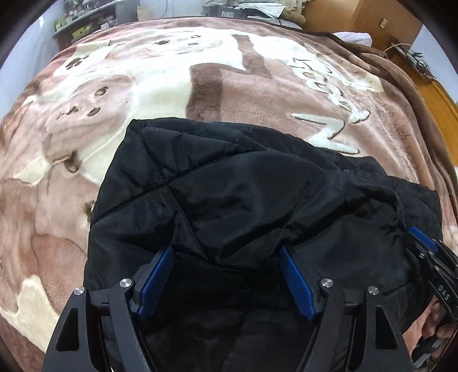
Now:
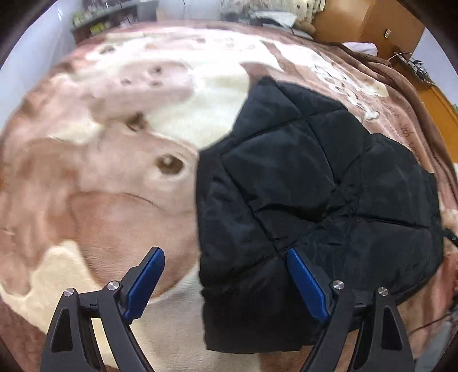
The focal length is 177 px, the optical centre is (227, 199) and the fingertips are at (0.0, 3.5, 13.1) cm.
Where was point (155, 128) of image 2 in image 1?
[86, 168]
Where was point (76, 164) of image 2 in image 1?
[32, 207]
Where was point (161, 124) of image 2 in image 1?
[91, 163]
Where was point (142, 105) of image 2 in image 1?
[77, 142]
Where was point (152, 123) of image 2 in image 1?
[84, 162]
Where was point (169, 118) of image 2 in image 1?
[98, 155]
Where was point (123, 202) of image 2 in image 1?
[64, 247]
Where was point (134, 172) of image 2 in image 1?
[70, 218]
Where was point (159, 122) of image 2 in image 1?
[89, 161]
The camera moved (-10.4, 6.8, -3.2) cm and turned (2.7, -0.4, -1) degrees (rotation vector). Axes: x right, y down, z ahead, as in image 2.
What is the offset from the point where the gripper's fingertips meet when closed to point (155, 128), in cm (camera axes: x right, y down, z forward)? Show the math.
In image 1: (86, 168)
Lens distortion: too large to triangulate
Depth by eye: about 23.9 cm
Right of the camera: about -11.0 cm
Down from the camera: about -11.0 cm
From the fingertips = (right, down, depth) - fingertips = (-11.0, -11.0, 23.9) - (0.0, 3.5, 13.1) = (-11.0, -14.5, 10.8) cm
Between the fingers? no
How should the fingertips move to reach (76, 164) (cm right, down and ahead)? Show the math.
In image 1: (32, 207)
Lens distortion: too large to triangulate
Depth by eye: about 19.3 cm
Right of the camera: about -23.0 cm
Down from the camera: about -5.4 cm
From the fingertips = (right, down, depth) - fingertips = (-23.0, -5.4, 19.3) - (0.0, 3.5, 13.1) = (-23.0, -8.9, 6.2) cm
Between the fingers? no
